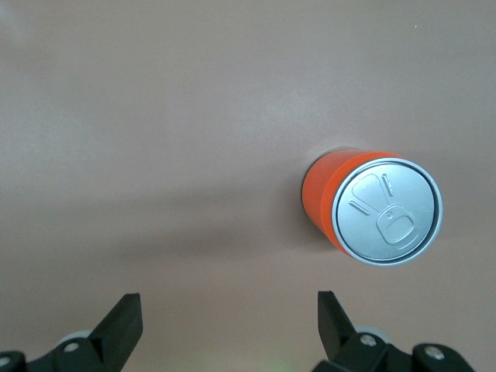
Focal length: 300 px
how far till the fingertips are even with the orange can at (374, 201)
(Unit: cm) No need to be exact.
27cm
Left or right of the claw is the orange can at (374, 201)?
right
